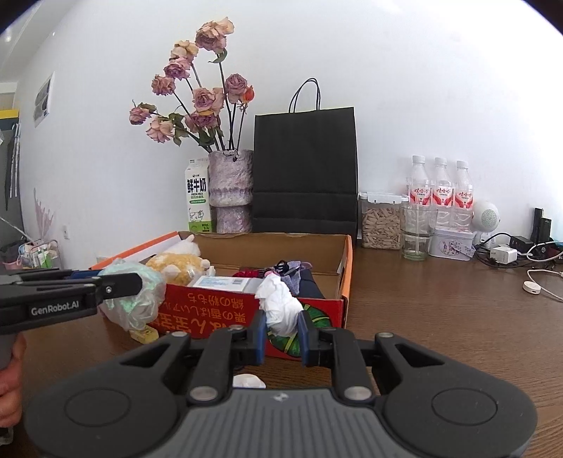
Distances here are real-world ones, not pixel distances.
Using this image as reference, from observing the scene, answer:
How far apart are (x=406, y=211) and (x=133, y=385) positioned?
0.541 m

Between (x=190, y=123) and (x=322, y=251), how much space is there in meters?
0.526

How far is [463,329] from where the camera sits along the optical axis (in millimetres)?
251

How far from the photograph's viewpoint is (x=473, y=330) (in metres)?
0.247

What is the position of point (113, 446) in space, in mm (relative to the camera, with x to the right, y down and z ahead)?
(-32, 37, 32)

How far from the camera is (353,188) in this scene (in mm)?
543

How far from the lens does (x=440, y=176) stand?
0.537 meters

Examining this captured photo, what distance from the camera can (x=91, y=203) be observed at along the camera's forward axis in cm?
102.7

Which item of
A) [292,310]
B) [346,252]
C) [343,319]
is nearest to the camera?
[292,310]

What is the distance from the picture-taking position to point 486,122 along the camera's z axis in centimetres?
46.9

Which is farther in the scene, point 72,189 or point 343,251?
point 72,189

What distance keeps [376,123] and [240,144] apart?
392 mm

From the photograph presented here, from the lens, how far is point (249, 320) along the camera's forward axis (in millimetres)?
229

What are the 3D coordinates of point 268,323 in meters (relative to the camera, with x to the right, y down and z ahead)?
(-0.007, 0.033, 0.122)

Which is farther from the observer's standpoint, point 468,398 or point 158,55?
point 158,55

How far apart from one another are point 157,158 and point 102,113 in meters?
0.476

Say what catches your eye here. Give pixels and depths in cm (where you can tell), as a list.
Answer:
- yellow plush toy (178, 264): 32.9 cm
- crumpled clear plastic bag (135, 303)
- small white scrap (248, 381): 18.2 cm
- glass (419, 233)
- jar (382, 222): 55.4 cm
- crumpled white tissue (282, 307): 12.7 cm

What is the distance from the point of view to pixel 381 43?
49.7cm
